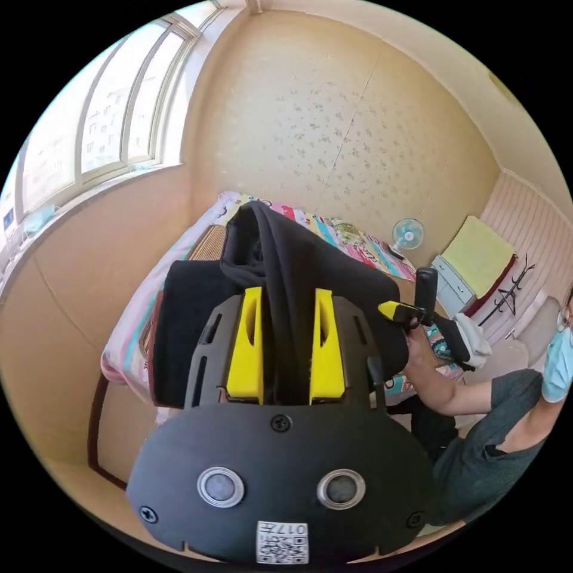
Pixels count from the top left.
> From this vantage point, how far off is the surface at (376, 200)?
~193.6 centimetres.
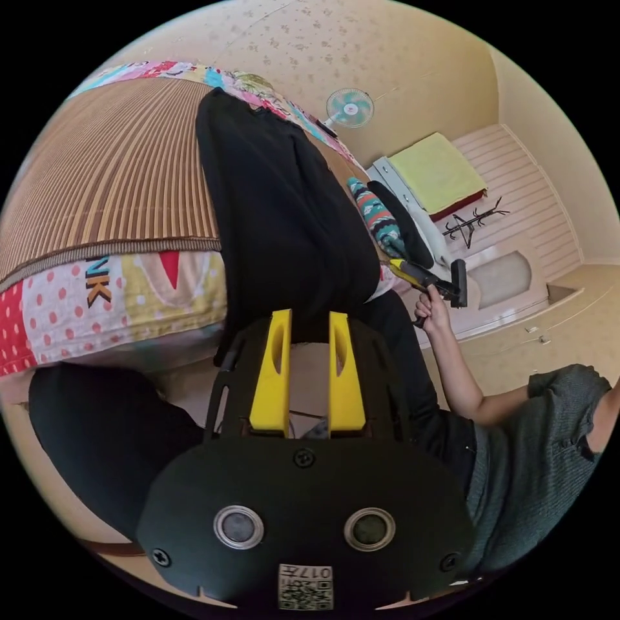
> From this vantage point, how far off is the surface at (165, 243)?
~15.8 centimetres.
